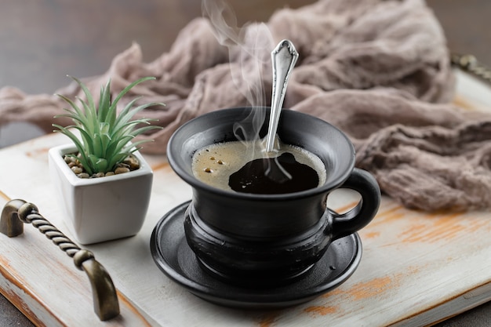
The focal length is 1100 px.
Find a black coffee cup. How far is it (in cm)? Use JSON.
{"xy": [269, 217], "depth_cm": 62.8}
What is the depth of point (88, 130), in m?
0.70
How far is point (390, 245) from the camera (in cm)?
72.4
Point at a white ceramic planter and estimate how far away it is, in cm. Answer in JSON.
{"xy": [101, 199], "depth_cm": 69.1}
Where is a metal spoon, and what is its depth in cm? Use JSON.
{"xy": [279, 85], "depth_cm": 68.0}
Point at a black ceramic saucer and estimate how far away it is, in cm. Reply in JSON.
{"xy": [249, 297], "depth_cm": 63.3}
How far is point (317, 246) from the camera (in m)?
0.65
